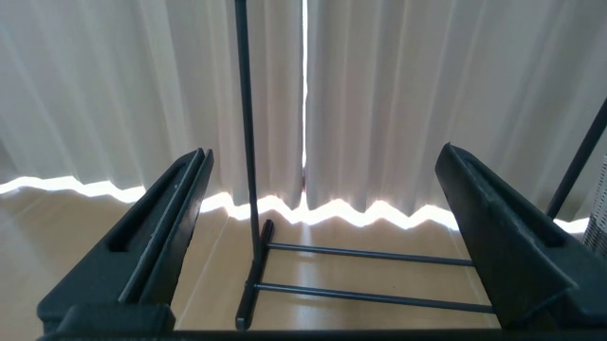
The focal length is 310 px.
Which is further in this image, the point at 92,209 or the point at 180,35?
the point at 92,209

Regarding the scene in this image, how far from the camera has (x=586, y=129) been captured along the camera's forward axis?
902 millimetres

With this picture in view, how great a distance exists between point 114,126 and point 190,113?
31.7 cm

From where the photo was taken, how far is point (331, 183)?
1.11m

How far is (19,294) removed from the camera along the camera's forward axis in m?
0.91

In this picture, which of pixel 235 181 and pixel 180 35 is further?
pixel 235 181

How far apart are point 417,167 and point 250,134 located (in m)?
0.58

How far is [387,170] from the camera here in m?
1.06

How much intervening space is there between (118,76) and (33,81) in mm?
335

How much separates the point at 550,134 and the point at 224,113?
3.343 ft

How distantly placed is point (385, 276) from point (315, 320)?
0.859 ft

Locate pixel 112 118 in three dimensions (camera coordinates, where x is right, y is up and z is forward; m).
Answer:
(-0.671, 0.182, 1.083)

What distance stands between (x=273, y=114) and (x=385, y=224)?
22.25 inches

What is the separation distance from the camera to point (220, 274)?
92.8 cm

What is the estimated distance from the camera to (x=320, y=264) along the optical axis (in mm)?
970

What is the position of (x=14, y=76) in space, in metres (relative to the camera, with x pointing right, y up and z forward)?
(-0.983, 0.322, 1.043)

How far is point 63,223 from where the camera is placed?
3.699 ft

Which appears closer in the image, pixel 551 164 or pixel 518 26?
pixel 518 26

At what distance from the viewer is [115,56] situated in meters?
0.94

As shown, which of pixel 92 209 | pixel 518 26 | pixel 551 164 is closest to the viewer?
pixel 518 26

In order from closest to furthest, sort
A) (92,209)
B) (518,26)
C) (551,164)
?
(518,26) → (551,164) → (92,209)

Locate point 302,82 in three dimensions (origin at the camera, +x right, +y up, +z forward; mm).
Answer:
(4, 258, 907)

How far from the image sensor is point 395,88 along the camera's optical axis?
90.2cm
